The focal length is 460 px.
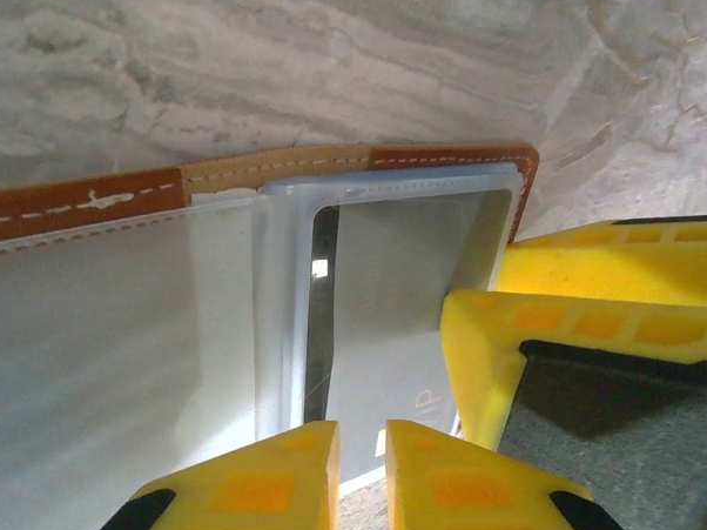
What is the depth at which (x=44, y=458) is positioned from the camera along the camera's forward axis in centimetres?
8.5

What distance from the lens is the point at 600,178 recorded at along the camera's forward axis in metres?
0.16

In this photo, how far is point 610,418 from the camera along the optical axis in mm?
76

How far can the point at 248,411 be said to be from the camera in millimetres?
106

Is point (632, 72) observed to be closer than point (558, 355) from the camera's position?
No

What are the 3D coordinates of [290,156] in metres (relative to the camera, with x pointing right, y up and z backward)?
(-0.012, 0.021, -0.091)

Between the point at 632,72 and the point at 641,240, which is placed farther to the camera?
the point at 632,72

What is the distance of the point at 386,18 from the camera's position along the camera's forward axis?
90mm

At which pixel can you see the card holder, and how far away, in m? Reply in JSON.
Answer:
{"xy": [92, 201], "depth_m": 0.074}

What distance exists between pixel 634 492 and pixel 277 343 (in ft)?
0.24

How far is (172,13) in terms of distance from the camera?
2.78 inches

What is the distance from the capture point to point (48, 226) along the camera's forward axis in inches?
2.82

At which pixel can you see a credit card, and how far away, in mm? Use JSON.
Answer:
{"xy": [409, 283], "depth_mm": 113}

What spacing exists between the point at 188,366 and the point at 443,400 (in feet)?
0.26

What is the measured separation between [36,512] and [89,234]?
0.192ft

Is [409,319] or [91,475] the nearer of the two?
[91,475]

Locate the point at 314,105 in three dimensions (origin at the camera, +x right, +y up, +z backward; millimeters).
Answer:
(-8, 31, -90)

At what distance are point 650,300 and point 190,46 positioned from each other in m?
0.12

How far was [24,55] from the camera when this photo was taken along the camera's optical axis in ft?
0.21
